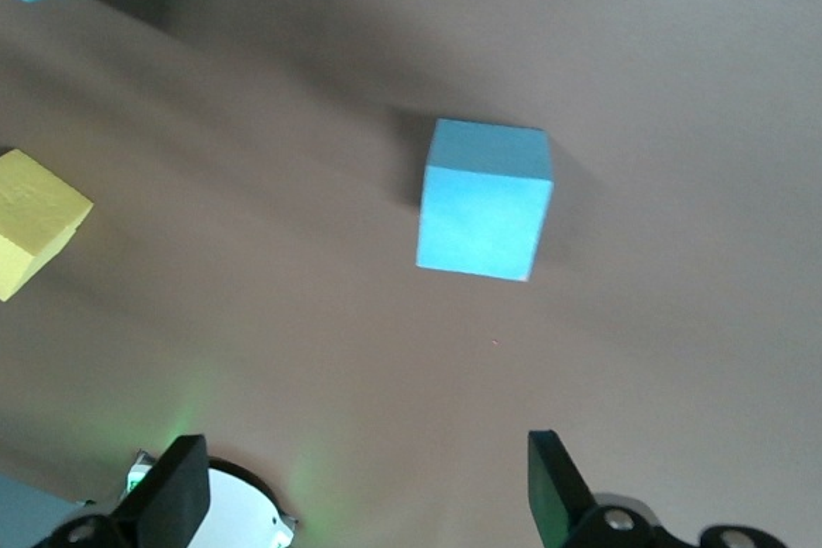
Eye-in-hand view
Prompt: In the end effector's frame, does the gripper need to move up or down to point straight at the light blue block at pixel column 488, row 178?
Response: up

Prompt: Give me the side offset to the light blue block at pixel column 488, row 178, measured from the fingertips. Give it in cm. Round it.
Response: 5 centimeters to the right

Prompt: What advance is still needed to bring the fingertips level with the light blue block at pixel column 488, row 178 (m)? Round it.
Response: 0.10 meters

